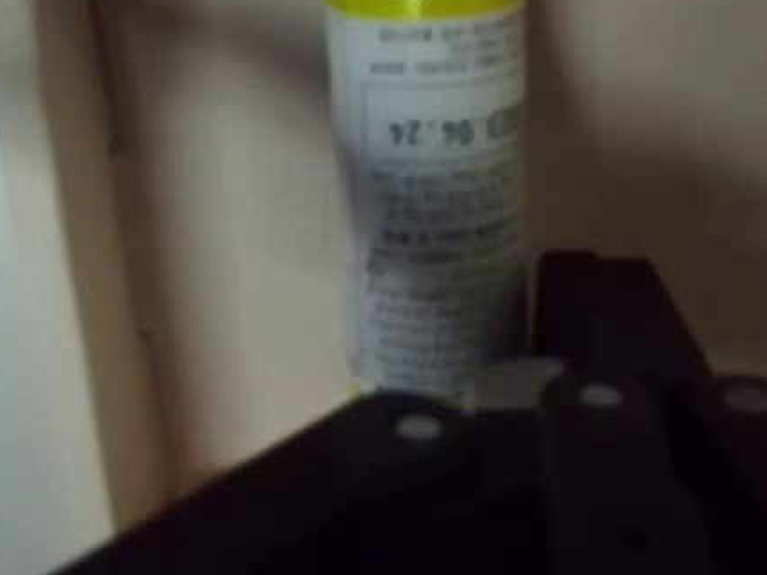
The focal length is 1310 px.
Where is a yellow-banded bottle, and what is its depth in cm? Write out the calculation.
Location: (437, 156)
Edges: (339, 170), (523, 170)
Size in pixels = 523 - 339 = 184 px
Actual size: about 2.2 cm
Distance from the camera = focal length * actual size / size in pixels = 1310 * 2.2 / 184 = 15.7 cm
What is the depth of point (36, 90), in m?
0.159
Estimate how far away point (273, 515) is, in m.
0.107
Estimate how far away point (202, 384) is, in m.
0.189
